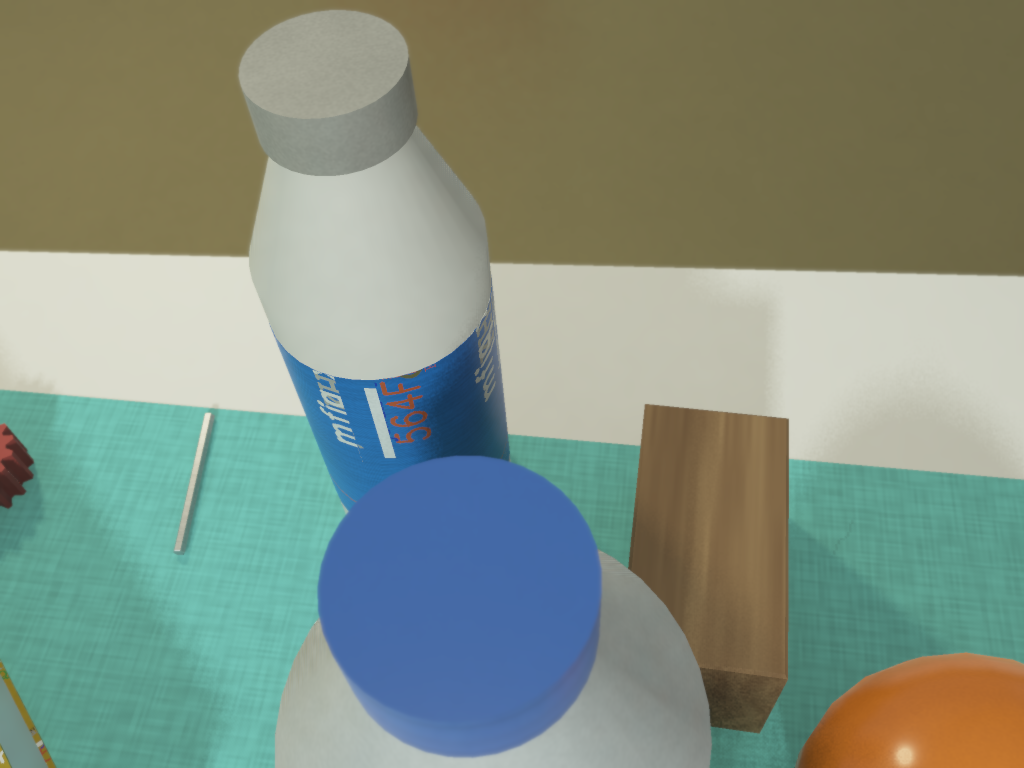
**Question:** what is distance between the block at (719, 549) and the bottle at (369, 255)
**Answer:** About 10.9 cm.

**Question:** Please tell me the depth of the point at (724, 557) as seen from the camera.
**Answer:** About 23.6 cm.

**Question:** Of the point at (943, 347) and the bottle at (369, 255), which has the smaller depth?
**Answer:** The bottle at (369, 255).

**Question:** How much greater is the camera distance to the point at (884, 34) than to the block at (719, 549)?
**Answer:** About 128.6 cm.

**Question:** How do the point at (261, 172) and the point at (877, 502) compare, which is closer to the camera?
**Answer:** The point at (877, 502).

